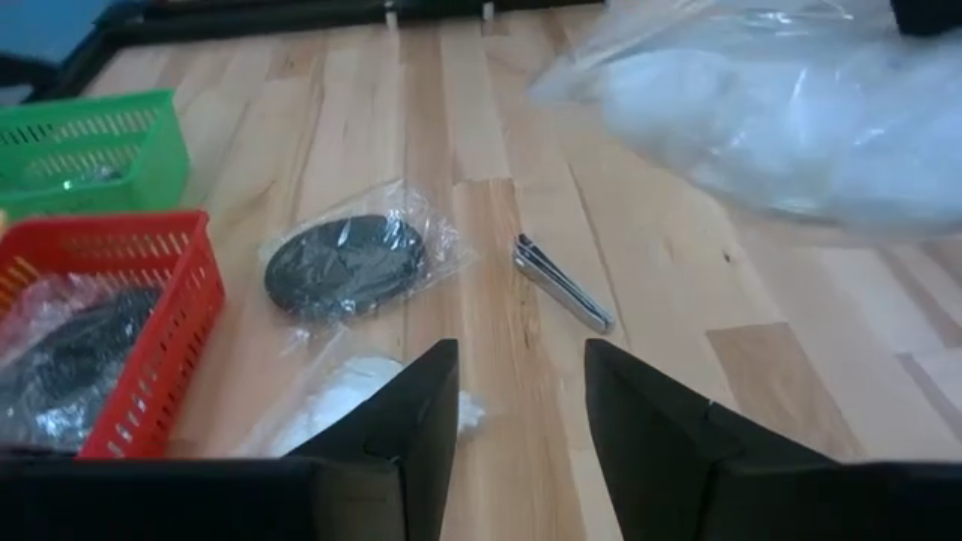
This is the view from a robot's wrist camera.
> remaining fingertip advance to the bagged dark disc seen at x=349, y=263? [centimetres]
about 18.5 centimetres
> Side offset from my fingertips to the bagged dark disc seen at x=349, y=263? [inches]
left by 3.7 inches
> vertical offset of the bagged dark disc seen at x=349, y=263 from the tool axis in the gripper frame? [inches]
down by 1.6 inches
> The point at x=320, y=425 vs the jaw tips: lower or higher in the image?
lower
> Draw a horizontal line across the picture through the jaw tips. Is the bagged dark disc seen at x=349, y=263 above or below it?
above
